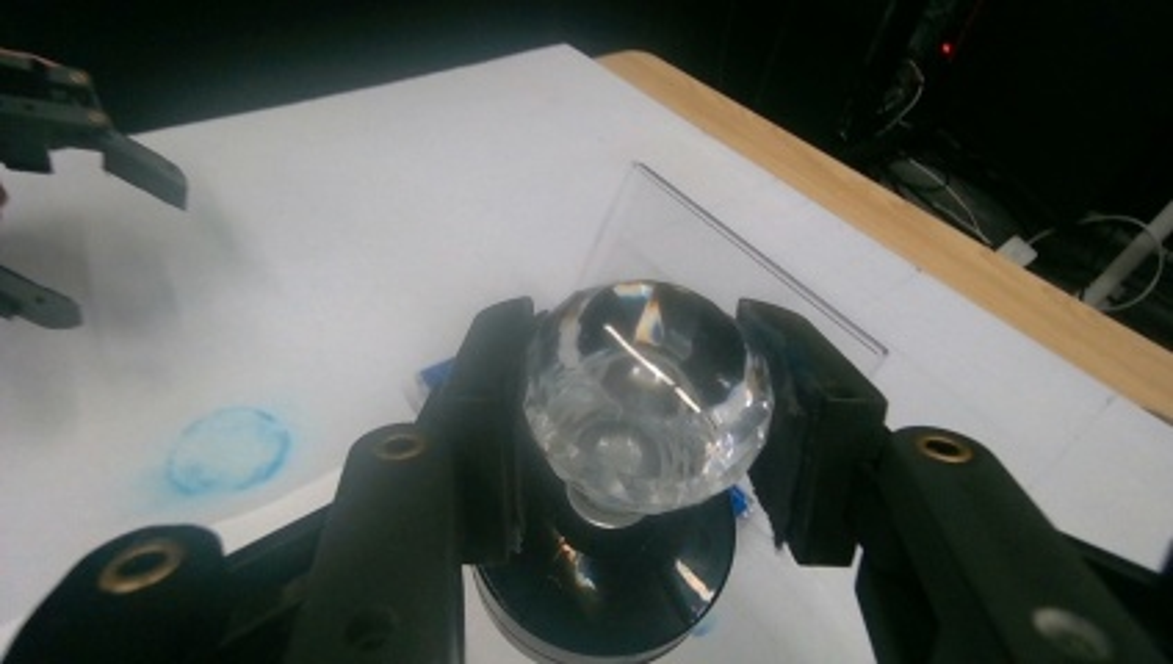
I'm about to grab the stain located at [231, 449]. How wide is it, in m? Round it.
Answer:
Approximately 0.05 m.
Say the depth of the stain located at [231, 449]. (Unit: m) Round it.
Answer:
Approximately 0.26 m.
